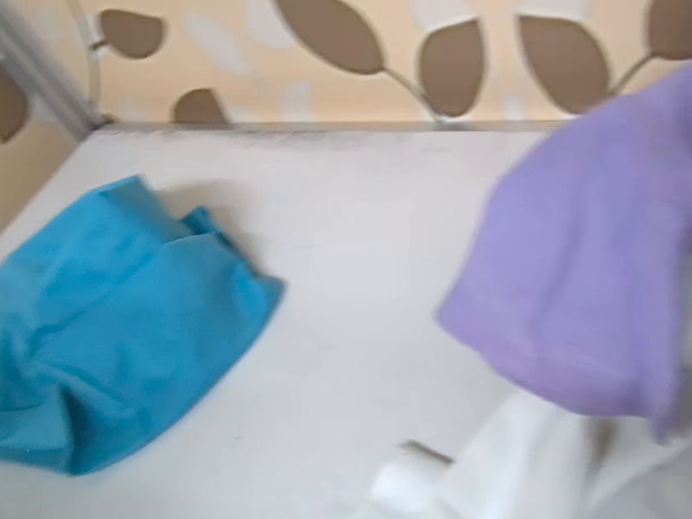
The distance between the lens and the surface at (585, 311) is 21.6 cm.
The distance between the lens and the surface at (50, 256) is 53.3 cm.
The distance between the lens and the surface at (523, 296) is 23.6 cm.
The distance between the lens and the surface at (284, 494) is 37.2 cm.
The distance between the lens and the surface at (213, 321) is 48.1 cm.
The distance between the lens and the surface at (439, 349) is 39.4 cm.
